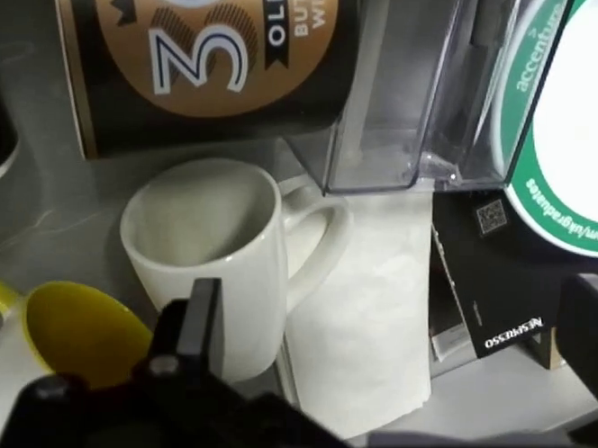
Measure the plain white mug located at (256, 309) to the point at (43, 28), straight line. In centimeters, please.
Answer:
Roughly 14.9 centimeters.
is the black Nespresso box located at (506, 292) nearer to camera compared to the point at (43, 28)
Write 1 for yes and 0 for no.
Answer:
0
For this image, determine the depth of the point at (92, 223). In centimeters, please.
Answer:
I'd estimate 29.5 centimeters.
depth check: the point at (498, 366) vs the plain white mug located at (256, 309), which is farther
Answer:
I'd go with the point at (498, 366).
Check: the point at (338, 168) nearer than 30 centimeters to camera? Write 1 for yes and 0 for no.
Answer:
1
